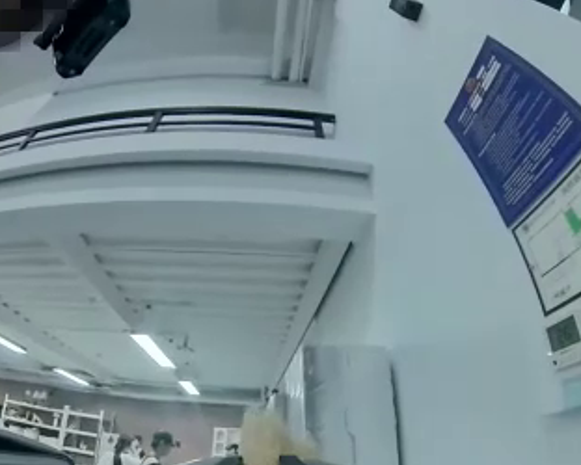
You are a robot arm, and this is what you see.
point (220,179) distance from lens: 1.46 meters
lens-to-point (45,233) distance: 1.37 meters
point (172,108) camera range: 2.25 meters
